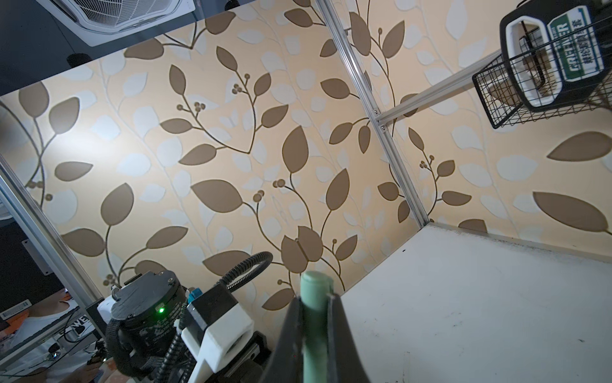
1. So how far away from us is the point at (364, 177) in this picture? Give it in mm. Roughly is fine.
842
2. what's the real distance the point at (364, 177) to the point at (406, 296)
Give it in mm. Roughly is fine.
411
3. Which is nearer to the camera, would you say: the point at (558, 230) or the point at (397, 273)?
point at (558, 230)
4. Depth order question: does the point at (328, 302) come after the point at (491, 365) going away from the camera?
no
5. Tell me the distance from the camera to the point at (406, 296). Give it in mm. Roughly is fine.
583
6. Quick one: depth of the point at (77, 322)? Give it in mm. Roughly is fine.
767
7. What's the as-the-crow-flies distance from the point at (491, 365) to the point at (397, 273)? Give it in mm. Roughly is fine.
325
